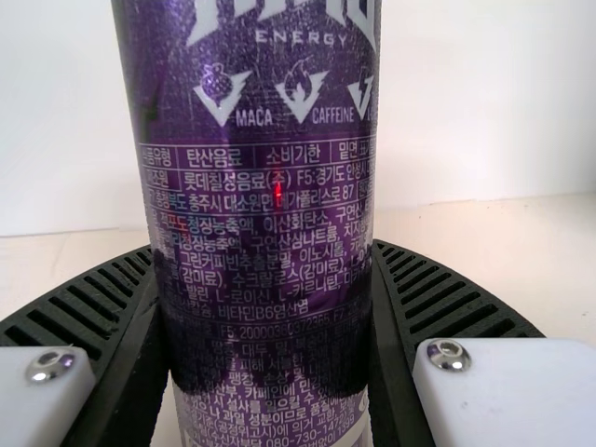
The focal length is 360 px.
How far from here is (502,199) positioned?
0.272 meters

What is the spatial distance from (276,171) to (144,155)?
3.0 centimetres

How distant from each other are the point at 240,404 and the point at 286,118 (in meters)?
0.063

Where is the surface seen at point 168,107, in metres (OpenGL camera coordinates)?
(-0.024, 0.021, -0.068)

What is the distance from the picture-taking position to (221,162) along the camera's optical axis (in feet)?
0.224

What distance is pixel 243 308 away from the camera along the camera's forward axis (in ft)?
0.247

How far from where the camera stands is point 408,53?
206mm

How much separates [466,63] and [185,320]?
0.706ft

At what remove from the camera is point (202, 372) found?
8.3cm

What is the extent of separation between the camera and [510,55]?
216 mm

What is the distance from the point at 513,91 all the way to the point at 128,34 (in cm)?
23.7

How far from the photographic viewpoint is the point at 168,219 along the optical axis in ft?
0.250

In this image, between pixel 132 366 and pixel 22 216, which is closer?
pixel 132 366

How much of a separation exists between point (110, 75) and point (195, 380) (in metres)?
0.168

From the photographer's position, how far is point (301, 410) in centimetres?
8.3

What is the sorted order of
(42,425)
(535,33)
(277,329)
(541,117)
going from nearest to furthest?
1. (42,425)
2. (277,329)
3. (535,33)
4. (541,117)

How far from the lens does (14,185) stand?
8.21 inches

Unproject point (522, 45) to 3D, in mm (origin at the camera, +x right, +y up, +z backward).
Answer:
(133, 102, -213)

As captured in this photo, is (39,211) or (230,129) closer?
(230,129)

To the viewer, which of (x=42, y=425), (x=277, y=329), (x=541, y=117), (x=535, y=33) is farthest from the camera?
(x=541, y=117)

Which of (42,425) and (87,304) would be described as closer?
(42,425)

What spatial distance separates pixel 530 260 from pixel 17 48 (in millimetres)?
298

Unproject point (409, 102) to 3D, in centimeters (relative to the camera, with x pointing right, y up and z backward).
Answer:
(6.8, 7.0, -22.1)
